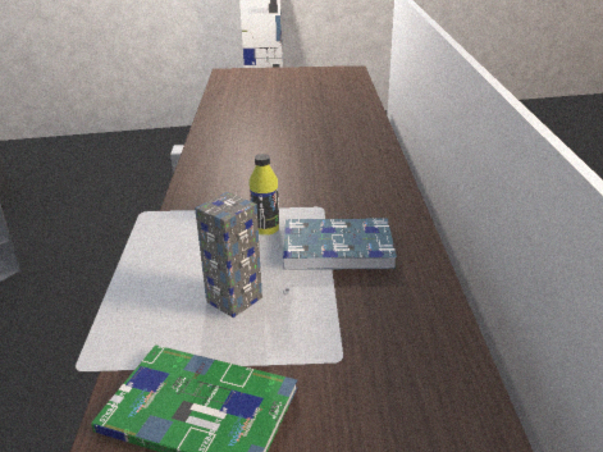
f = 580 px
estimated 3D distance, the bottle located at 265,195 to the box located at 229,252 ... 26.6 cm
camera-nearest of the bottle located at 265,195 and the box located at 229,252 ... the box
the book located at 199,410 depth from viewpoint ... 79.0 cm
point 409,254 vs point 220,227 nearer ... point 220,227
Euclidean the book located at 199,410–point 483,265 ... 70.1 cm
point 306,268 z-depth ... 109.7 cm
